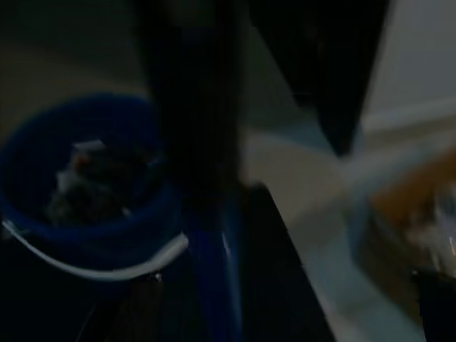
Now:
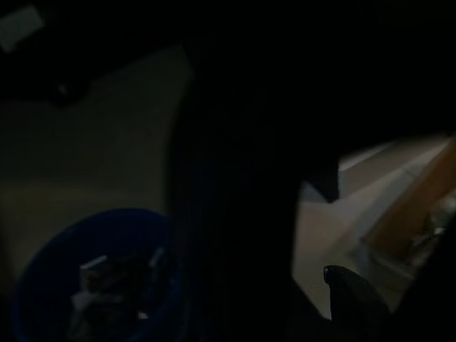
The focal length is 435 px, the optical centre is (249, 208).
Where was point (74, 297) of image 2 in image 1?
[58, 174]
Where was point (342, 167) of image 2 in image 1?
[363, 124]
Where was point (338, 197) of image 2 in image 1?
[348, 152]
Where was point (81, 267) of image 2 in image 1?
[74, 146]
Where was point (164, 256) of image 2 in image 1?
[162, 159]
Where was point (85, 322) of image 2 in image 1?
[65, 202]
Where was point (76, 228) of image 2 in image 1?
[79, 104]
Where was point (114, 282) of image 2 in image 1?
[105, 171]
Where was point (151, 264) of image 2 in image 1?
[147, 164]
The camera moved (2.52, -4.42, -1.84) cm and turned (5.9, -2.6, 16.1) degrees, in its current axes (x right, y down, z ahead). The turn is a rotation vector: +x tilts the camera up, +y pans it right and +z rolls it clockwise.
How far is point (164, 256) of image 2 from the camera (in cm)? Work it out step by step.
Match in image 1: (162, 159)
Lens distortion: small
With the camera's turn undone = (162, 159) rotated by (-5.9, 2.6, -16.1) degrees = (179, 227)
Disparity in y = 227 − 256 = -29 px
Pixels from centre = 227 − 208 = 19 px
Depth = (focal length × move down − pixels from centre × move ahead) ÷ disparity = (435 × (-4.42) − 19 × (-1.84)) ÷ (-29) = (-1922.7 − (-34.96)) ÷ (-29) = -1887.74 ÷ (-29) = 65.1 cm
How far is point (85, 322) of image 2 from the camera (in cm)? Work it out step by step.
Match in image 1: (65, 202)
Lens distortion: small
With the camera's turn undone = (65, 202) rotated by (-5.9, 2.6, -16.1) degrees = (98, 294)
Disparity in y = 294 − 322 = -28 px
Pixels from centre = 294 − 208 = 86 px
Depth = (focal length × move down − pixels from centre × move ahead) ÷ disparity = (435 × (-4.42) − 86 × (-1.84)) ÷ (-28) = (-1922.7 − (-158.24)) ÷ (-28) = -1764.46 ÷ (-28) = 63.0 cm
